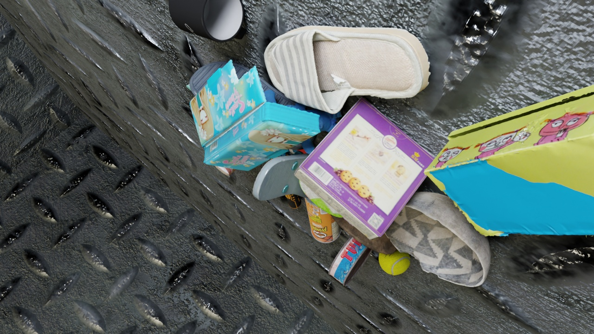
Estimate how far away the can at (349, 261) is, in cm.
98.7
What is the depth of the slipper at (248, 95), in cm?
79.1
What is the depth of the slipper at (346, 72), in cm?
55.7
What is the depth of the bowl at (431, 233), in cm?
65.7
